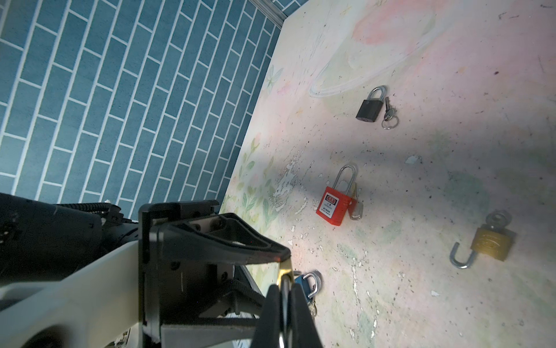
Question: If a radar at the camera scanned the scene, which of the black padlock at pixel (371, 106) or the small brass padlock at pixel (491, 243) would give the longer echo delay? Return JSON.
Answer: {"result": "the black padlock"}

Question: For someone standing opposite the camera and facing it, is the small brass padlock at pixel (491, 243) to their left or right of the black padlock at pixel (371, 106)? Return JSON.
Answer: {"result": "left"}

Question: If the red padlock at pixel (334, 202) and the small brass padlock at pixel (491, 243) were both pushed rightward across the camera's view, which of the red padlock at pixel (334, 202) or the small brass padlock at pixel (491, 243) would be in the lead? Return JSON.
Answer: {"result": "the small brass padlock"}

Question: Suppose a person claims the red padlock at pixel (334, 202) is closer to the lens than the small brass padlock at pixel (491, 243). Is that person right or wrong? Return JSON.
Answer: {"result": "wrong"}

